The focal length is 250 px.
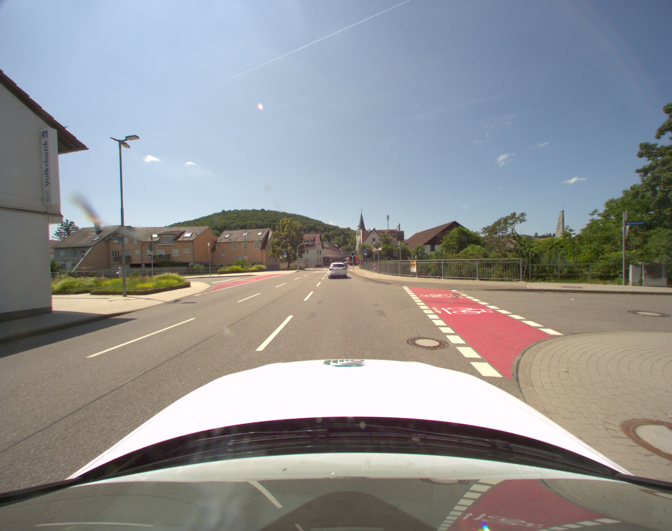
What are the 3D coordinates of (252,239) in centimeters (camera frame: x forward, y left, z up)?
(5503, 1937, 522)

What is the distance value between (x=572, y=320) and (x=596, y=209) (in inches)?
1491

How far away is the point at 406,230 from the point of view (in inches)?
822

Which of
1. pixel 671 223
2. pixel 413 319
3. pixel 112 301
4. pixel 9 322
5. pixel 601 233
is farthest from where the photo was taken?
pixel 601 233

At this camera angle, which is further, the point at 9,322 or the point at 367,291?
the point at 367,291

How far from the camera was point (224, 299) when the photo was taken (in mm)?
11540

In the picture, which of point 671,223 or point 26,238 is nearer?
point 26,238

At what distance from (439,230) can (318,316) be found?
182 ft

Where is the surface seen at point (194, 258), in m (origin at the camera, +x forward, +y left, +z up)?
(51.72, 29.99, 1.22)

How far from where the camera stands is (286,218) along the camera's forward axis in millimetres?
54003

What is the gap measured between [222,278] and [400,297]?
2315cm

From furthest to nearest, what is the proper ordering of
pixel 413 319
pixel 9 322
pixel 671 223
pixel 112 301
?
pixel 671 223
pixel 112 301
pixel 9 322
pixel 413 319

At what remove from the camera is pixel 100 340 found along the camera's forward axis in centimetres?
558

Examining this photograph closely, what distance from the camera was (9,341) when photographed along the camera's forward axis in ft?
18.9

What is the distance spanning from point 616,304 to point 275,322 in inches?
437

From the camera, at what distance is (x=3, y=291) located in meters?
7.48

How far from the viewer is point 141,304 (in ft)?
34.3

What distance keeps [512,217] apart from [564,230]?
2819mm

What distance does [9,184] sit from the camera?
7.72m

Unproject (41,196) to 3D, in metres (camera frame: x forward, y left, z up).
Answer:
(8.34, 9.94, 2.21)

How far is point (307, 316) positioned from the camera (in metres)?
7.33

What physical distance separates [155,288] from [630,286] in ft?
78.6

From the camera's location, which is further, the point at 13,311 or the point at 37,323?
the point at 13,311
